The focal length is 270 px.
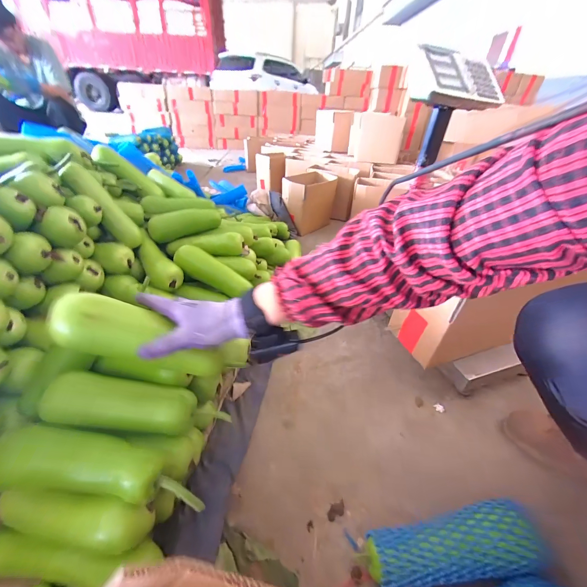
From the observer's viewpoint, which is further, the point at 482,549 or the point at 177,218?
the point at 177,218

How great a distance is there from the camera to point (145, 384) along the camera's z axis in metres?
0.42

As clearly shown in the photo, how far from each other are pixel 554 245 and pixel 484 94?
662mm

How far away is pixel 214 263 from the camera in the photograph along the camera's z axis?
26.80 inches

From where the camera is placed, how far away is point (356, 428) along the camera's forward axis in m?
0.55

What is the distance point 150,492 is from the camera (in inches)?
12.87

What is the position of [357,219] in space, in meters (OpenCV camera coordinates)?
(0.077, -0.089, 0.327)

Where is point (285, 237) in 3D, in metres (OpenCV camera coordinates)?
(-0.033, -0.241, 1.165)

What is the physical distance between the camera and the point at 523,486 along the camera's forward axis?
18.58 inches

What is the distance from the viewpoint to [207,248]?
73.7cm

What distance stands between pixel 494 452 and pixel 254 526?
467mm

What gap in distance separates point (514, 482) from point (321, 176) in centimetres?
126.8

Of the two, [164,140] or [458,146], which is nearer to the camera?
[458,146]

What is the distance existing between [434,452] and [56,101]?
2.94m

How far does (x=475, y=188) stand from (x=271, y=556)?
1.733ft

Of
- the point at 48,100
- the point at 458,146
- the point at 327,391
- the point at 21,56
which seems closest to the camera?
the point at 327,391

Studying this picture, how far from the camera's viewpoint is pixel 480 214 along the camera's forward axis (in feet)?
0.72

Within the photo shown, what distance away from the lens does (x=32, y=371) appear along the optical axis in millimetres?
449

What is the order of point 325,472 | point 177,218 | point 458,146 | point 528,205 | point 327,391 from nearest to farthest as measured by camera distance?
point 528,205
point 325,472
point 327,391
point 177,218
point 458,146

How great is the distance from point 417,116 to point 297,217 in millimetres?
1842

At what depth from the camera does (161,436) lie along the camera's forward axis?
39.3cm

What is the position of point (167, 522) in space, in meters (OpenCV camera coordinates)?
(-0.181, 0.329, 0.388)

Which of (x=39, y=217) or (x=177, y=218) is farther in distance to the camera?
(x=177, y=218)
